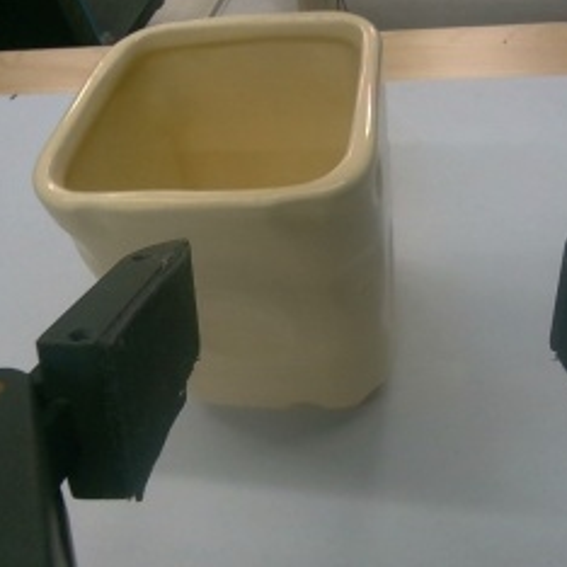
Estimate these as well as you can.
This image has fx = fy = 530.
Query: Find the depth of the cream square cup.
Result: 11.2 cm
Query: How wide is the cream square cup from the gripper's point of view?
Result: 7.6 cm
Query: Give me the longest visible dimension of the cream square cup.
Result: 12.6 cm
